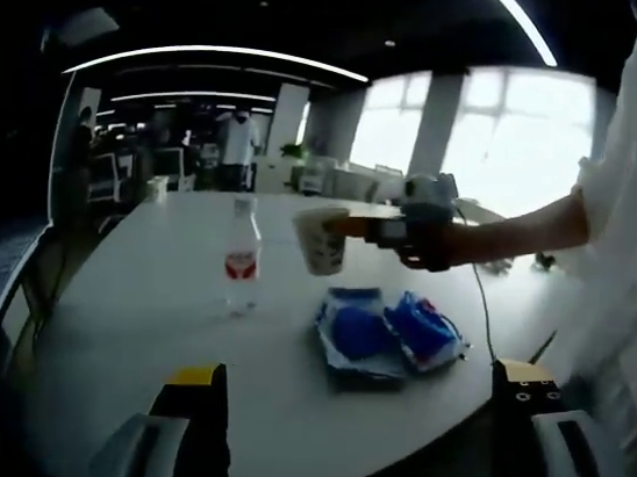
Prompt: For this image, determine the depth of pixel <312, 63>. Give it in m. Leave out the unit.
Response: 3.626

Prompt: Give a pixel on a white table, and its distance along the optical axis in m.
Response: <166, 324>, 0.303 meters

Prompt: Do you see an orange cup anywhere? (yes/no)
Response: No

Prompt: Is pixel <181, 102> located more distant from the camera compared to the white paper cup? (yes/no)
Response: Yes

